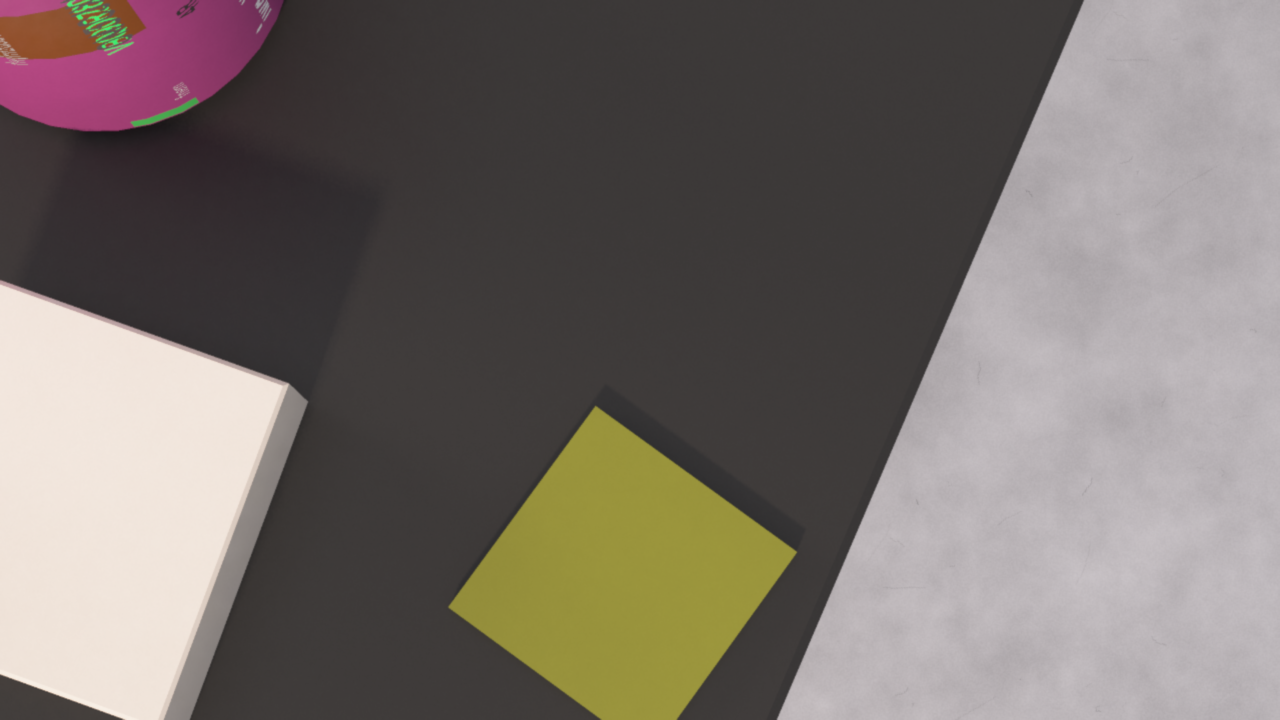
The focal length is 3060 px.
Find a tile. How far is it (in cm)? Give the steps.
Position in the image: (622, 577)
Opposite edges: (549, 680), (696, 479)
Apparent size = √((696 - 549)² + (680 - 479)²) = 249 px
True size ≈ 4.7 cm
Depth = focal length · true size / apparent size = 3060 · 4.7 / 249 = 57.8 cm
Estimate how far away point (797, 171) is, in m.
0.59
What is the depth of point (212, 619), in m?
0.56
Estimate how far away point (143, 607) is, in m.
0.54
